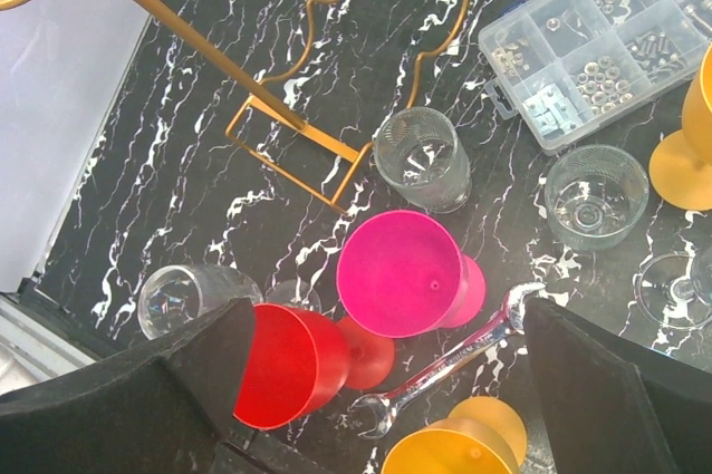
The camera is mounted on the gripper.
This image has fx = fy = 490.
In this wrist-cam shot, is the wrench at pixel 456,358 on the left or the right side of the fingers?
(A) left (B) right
B
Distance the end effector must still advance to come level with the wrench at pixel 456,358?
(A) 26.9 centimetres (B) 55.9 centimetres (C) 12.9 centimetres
C
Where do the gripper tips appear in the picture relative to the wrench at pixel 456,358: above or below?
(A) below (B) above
B
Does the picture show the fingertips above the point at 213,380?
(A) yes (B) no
A
